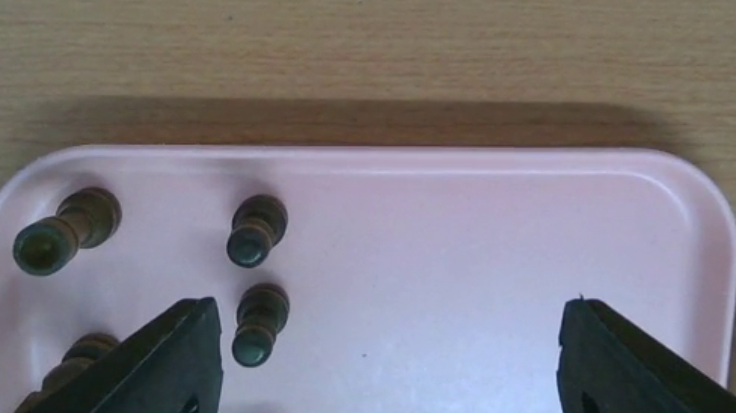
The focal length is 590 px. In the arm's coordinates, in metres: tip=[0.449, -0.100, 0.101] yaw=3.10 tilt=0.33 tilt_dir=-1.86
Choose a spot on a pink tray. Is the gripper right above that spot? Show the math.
Pink tray: pixel (429, 264)
Where the gripper would land: (369, 206)
Offset right in the picture ≈ 0.018 m
Offset up in the picture ≈ -0.019 m
Picture right, in the arm's axes = (cos(yaw), sin(yaw)) = (cos(3.10), sin(3.10)) = (-0.999, 0.042)
Picture up, in the arm's axes = (-sin(yaw), cos(yaw)) = (-0.042, -0.999)
Move = offset right * picture right + offset up * picture up = 0.018 * (-0.999, 0.042) + (-0.019) * (-0.042, -0.999) = (-0.017, 0.020) m
Target = tip + move = (0.449, -0.100) + (-0.017, 0.020) = (0.432, -0.080) m
Length of the move = sqrt((-0.017)^2 + 0.020^2) = 0.026 m
Lined up (within 0.02 m)? 0.026 >= 0.02, so no
